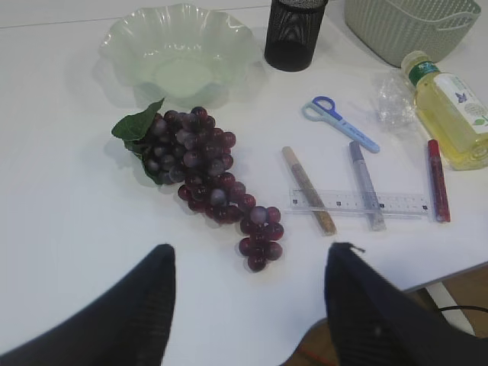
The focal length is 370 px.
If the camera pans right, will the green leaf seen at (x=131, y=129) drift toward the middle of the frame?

No.

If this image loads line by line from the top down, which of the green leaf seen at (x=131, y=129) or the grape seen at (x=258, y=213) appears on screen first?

The green leaf.

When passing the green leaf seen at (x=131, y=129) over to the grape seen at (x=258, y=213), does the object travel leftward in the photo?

No.

